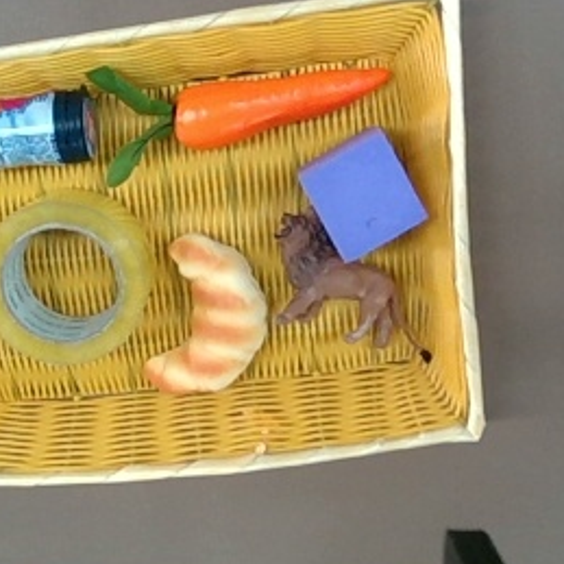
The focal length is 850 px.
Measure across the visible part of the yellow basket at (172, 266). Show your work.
Physical size ≈ 29.2 cm
Edge pixels: (139, 26), (202, 472)
Size in pixels = √((202 - 139)² + (472 - 26)²) = 450 px
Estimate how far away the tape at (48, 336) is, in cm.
56.7
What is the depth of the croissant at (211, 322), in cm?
59.7
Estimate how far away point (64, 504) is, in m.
0.647
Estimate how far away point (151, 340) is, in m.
0.612
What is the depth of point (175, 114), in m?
0.556
